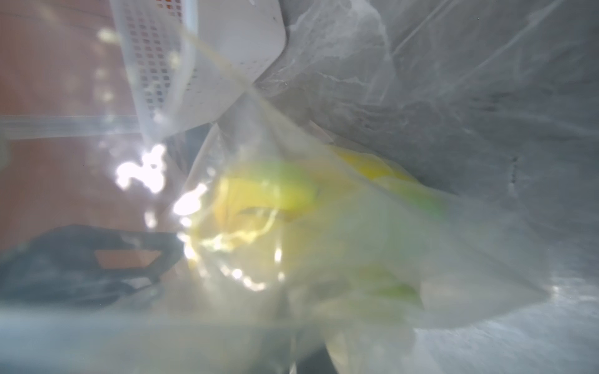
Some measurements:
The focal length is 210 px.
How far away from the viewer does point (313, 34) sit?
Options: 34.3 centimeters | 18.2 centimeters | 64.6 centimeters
18.2 centimeters

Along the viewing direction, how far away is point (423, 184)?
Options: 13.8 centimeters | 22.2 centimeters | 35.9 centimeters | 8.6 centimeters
13.8 centimeters

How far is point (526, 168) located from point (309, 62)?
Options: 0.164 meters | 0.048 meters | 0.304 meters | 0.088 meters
0.164 meters

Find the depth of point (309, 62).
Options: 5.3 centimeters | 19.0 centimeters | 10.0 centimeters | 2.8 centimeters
19.0 centimeters

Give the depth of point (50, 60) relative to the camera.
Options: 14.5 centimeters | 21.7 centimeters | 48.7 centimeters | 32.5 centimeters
48.7 centimeters

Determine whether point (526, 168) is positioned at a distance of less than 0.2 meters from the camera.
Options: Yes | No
Yes

